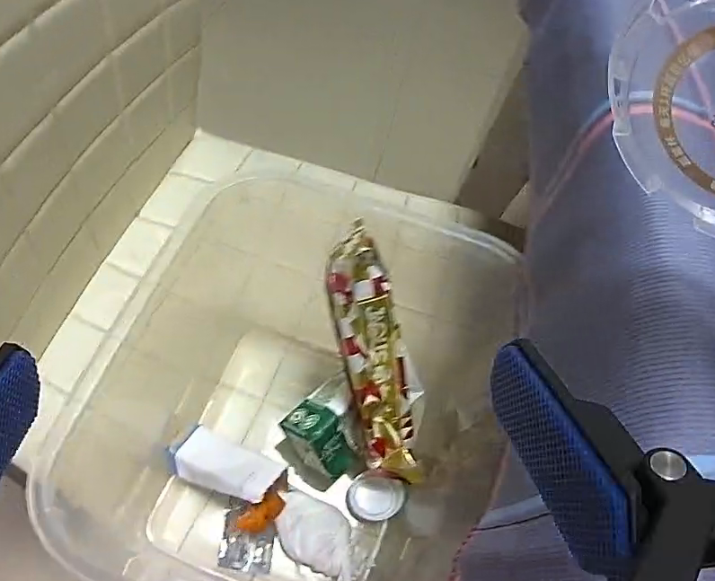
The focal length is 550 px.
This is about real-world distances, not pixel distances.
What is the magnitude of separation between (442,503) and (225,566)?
0.164 meters

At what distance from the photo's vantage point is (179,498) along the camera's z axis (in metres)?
0.386

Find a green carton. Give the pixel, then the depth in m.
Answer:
(317, 432), 0.376 m

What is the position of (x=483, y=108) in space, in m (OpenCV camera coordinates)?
(0.359, -0.485, 1.442)

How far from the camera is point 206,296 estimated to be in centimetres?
37.7

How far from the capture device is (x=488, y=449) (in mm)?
399

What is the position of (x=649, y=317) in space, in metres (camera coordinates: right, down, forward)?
(0.101, 0.013, 0.172)

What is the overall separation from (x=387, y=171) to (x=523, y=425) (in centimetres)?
118.6

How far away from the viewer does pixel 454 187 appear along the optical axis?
4.146ft

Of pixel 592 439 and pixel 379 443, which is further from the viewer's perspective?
pixel 379 443

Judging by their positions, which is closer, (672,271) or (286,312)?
(672,271)

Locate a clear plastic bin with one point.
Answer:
(122,558)

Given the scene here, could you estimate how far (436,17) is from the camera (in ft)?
5.449

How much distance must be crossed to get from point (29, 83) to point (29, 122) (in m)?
0.027

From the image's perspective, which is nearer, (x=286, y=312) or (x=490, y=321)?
(x=490, y=321)

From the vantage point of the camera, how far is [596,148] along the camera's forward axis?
237 millimetres

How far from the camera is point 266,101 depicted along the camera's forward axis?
1300 millimetres

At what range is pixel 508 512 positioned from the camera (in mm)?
189

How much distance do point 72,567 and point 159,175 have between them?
0.406 meters
